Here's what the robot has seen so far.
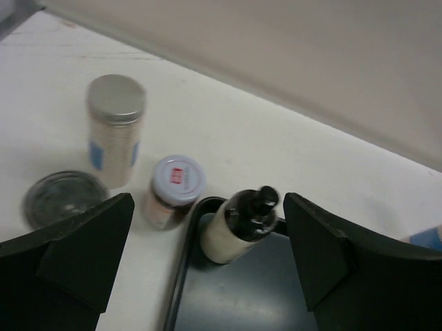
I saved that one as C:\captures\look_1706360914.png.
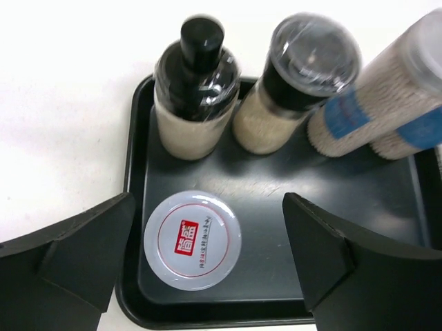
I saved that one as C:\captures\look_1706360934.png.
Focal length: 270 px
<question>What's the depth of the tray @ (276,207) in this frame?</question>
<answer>Approx. 11.1 inches</answer>
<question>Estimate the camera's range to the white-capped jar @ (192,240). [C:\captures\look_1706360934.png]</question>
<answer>Approx. 6.6 inches</answer>
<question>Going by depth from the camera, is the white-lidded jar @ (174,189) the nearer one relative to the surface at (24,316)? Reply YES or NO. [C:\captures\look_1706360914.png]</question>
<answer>NO</answer>
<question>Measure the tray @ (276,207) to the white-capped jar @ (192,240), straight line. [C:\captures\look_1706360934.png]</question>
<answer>Approx. 5.4 inches</answer>
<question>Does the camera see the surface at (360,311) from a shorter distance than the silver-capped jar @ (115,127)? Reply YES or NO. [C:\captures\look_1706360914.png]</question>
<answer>YES</answer>
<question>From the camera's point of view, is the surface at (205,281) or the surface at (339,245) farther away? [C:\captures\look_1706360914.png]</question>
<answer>The surface at (205,281)</answer>
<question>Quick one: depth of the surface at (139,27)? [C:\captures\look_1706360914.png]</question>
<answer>Approx. 22.0 inches</answer>
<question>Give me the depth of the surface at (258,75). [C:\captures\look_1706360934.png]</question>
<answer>Approx. 12.6 inches</answer>
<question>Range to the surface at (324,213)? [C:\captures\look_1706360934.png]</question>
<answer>Approx. 4.2 inches</answer>
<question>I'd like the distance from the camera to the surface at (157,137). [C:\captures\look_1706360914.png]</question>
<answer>Approx. 17.7 inches</answer>
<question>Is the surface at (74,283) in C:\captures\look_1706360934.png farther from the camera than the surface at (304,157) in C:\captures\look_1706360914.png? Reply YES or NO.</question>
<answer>NO</answer>
